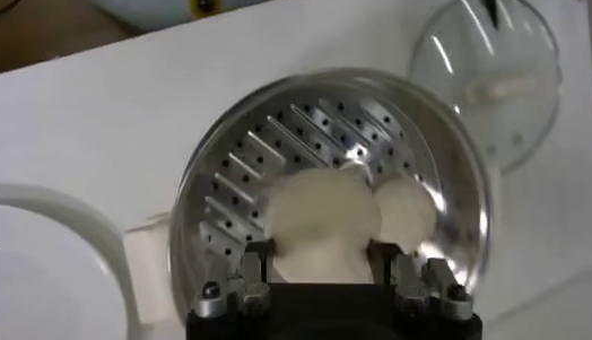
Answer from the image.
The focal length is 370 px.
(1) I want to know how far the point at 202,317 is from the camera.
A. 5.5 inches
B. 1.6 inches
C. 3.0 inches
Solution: A. 5.5 inches
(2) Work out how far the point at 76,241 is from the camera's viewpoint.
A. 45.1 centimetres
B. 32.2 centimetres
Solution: A. 45.1 centimetres
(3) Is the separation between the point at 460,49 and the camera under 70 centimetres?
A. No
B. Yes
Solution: B. Yes
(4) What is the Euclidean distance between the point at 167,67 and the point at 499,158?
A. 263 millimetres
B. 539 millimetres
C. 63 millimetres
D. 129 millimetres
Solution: B. 539 millimetres
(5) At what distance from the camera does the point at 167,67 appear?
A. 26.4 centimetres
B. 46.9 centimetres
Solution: B. 46.9 centimetres
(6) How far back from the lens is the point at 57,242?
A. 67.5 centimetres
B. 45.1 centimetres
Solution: B. 45.1 centimetres
